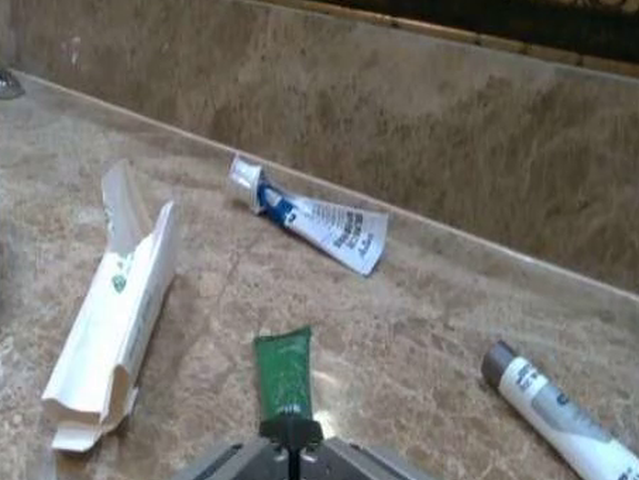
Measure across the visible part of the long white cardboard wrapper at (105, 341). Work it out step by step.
Real size ≈ 15.3 cm
Edge pixels: (75, 451), (143, 206)
Size in pixels = √((143 − 75)² + (451 − 206)²) = 254 px
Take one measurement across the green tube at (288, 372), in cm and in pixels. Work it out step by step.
Real size ≈ 3.1 cm
Edge pixels: (259, 373), (310, 372)
Size in pixels = √((310 − 259)² + (373 − 372)²) = 51 px
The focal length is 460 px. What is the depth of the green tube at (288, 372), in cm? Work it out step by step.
Distance from the camera = focal length × real size / size in pixels = 460 × 3.1 / 51 = 28.0 cm
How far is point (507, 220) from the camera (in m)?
0.391
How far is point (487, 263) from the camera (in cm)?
38.3
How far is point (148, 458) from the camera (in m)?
0.235
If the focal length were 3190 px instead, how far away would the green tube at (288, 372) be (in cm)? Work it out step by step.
Distance from the camera = focal length × real size / size in pixels = 3190 × 3.1 / 51 = 193.9 cm
